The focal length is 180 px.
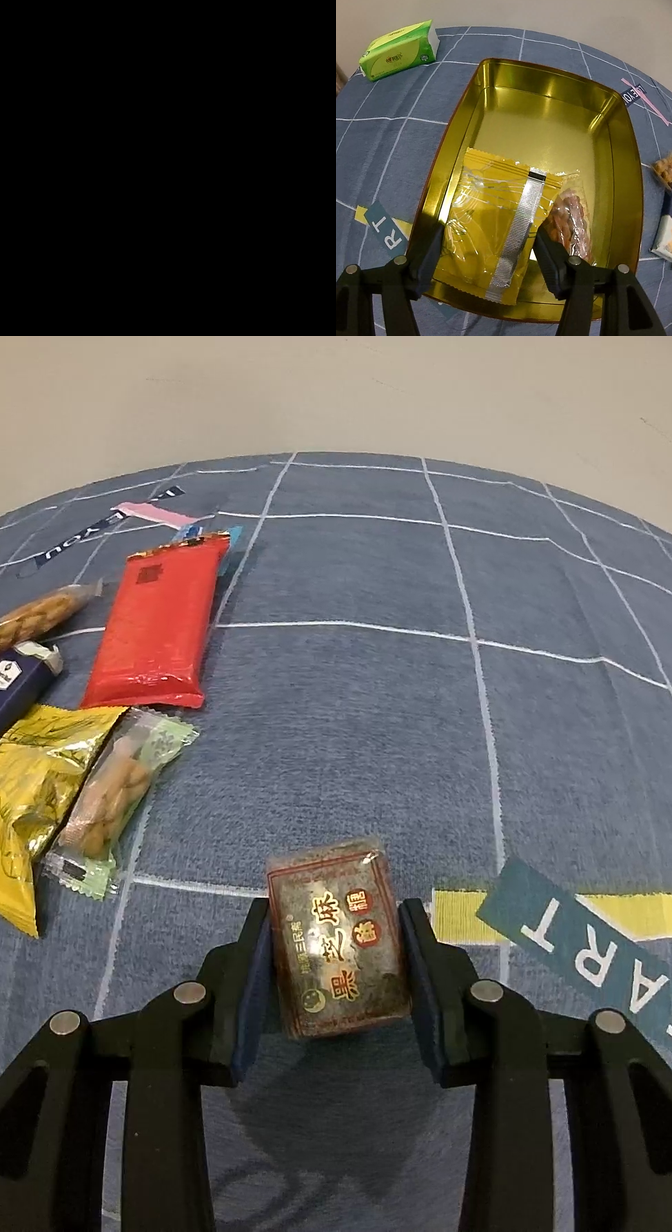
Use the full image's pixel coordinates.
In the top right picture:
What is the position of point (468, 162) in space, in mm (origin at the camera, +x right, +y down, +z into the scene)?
(-25, -4, 123)

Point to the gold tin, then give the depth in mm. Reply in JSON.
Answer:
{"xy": [631, 164], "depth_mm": 144}

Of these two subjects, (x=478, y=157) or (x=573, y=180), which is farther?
(x=573, y=180)

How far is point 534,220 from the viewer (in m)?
0.108

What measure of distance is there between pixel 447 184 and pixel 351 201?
5.03 inches

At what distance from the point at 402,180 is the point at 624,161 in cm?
23.5

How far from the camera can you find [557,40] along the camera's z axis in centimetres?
29.6

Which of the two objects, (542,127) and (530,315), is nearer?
(530,315)

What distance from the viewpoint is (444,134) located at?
0.422 ft

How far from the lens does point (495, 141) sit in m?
0.183

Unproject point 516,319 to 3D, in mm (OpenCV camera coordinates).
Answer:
(11, 94, 80)

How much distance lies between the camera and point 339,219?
13.6 centimetres

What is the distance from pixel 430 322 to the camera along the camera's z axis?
0.351ft

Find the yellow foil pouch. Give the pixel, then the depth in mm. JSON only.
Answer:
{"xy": [499, 209], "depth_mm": 109}

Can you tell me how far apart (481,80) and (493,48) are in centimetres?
13.6

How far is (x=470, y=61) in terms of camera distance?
0.243m

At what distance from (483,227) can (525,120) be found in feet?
0.444

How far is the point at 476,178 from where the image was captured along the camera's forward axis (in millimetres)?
117

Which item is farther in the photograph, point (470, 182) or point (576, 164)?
point (576, 164)
